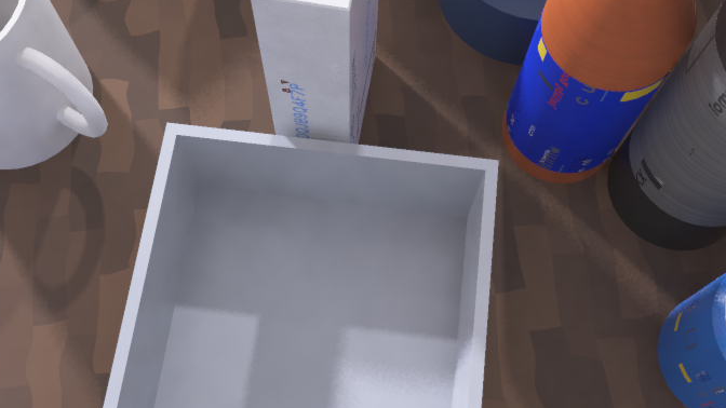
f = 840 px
What's farther from the viewpoint: pixel 278,191 or the box at pixel 318,36? The farther one is pixel 278,191.
What's the camera's distance to pixel 152,374? Use cm. No need to be exact. Roughly 42 centimeters from the viewpoint.
Find the distance between pixel 384,353 and the camera. Use cm. No need to be exact. The depth is 44 centimeters.
What's the straight distance from the box at pixel 318,36 over to pixel 278,191? Use cm. No need to be exact. About 15 centimeters apart.
